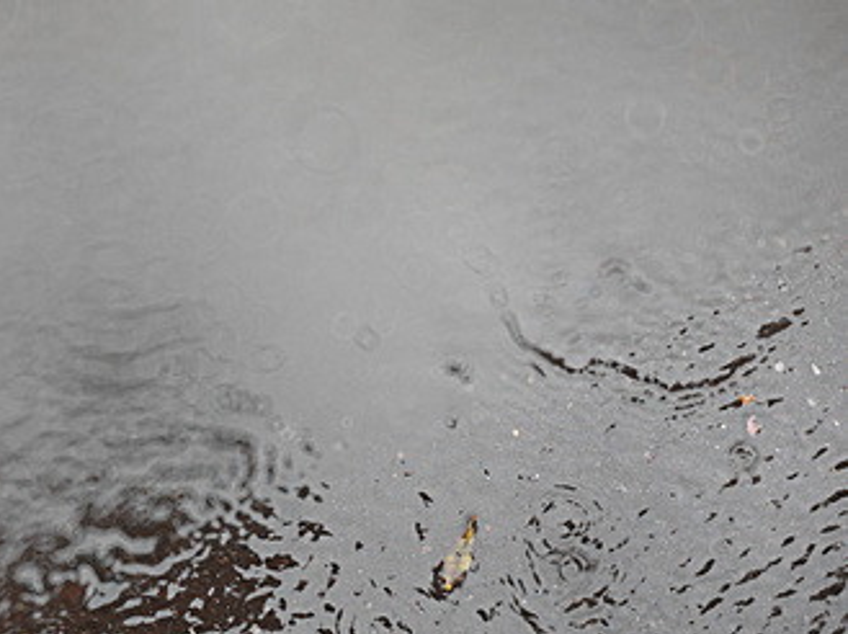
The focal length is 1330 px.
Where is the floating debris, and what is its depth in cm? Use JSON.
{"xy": [460, 560], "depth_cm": 100.2}
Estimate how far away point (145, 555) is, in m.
1.009
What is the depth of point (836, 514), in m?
1.006
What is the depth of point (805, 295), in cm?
102.3
